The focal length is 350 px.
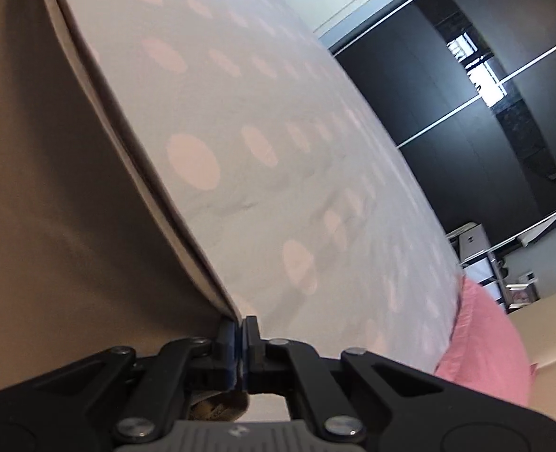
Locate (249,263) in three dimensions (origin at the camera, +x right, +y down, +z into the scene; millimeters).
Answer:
(-29, 38, 365)

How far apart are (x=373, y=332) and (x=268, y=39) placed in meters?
0.71

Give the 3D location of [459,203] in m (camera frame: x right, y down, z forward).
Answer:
(1.186, -0.159, 2.101)

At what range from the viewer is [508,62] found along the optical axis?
1.70 m

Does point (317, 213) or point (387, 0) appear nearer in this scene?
point (317, 213)

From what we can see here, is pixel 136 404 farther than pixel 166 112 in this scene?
No

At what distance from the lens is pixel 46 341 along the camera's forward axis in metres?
0.15

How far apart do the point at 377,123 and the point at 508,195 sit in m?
1.27

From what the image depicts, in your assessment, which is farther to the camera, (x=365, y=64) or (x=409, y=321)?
(x=365, y=64)

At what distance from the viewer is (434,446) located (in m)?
0.05

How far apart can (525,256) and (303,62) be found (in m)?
1.83

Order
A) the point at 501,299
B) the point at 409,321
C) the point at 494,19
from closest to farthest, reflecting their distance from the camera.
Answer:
the point at 409,321
the point at 501,299
the point at 494,19

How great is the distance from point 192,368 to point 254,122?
47.6cm

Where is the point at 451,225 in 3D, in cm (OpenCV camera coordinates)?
(115.7, -1.6, 216.2)

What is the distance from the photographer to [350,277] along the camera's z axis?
52.9cm

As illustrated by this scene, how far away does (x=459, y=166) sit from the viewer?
2048mm

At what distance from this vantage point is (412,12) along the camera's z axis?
1.90 metres

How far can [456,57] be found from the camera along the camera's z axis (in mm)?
1866

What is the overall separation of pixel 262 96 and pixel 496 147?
194.1 centimetres

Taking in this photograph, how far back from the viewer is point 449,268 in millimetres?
1161

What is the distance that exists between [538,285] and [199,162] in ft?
6.15

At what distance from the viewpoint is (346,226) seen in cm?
60.1

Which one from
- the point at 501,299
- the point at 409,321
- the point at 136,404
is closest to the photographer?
the point at 136,404
